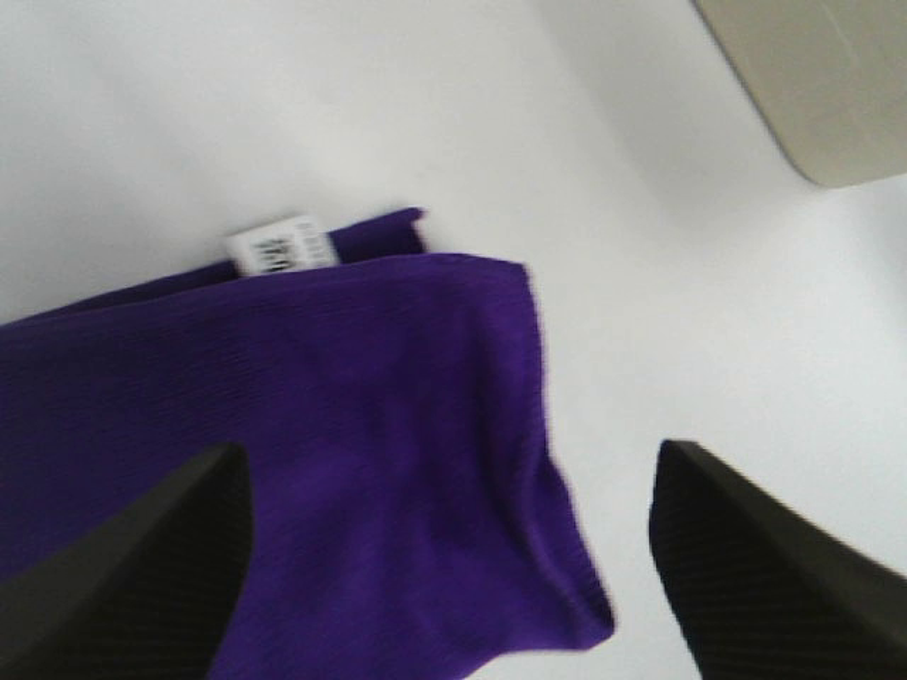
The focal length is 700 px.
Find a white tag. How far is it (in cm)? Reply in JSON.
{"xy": [279, 248], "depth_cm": 20.6}
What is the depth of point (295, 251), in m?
0.208
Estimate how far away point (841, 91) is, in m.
0.297
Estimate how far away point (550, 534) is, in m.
0.233
